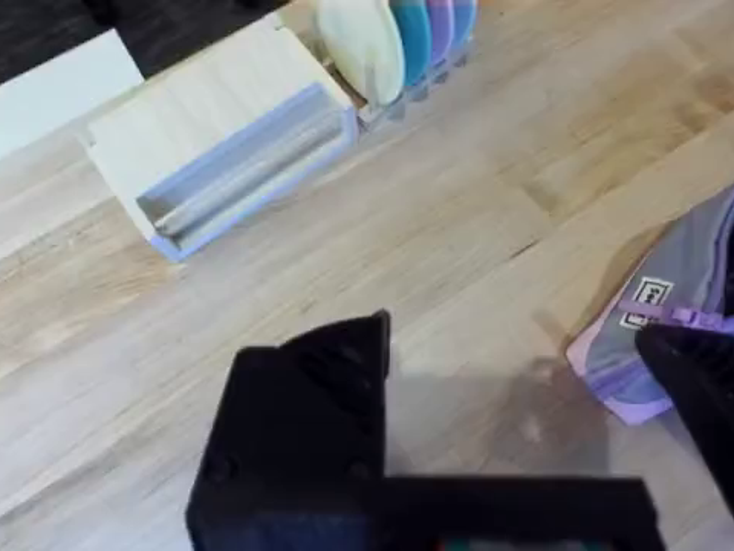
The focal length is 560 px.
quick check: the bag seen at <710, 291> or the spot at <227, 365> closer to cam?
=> The bag seen at <710, 291> is nearer the lens.
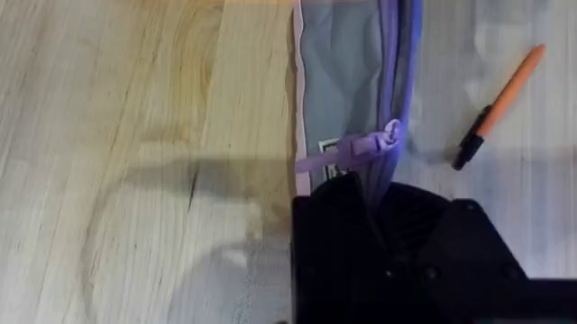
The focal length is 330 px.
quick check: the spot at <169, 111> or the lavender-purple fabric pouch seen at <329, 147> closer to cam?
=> The lavender-purple fabric pouch seen at <329, 147> is nearer the lens.
